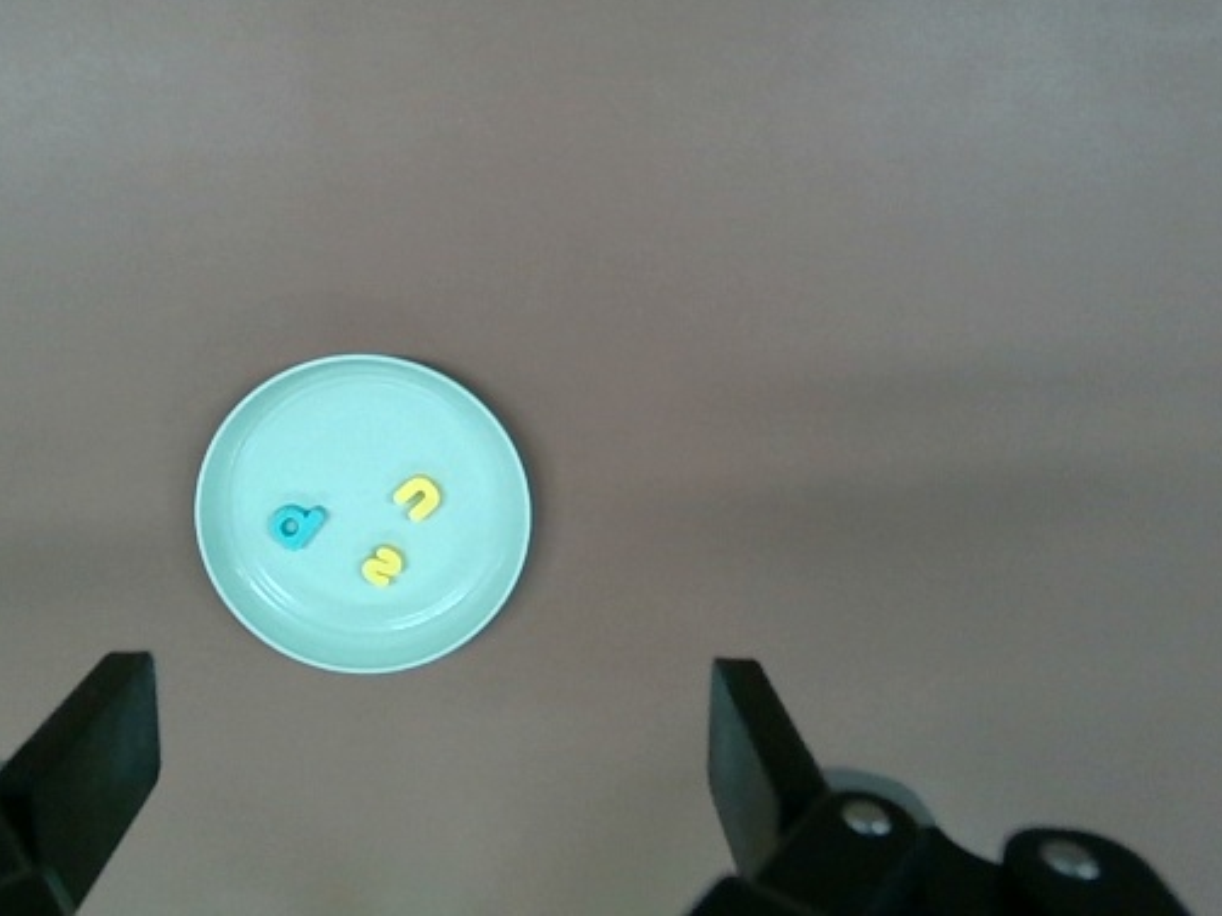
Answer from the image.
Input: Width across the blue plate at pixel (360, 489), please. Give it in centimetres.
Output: about 19.7 cm
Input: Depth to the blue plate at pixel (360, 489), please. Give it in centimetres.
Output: about 57.5 cm
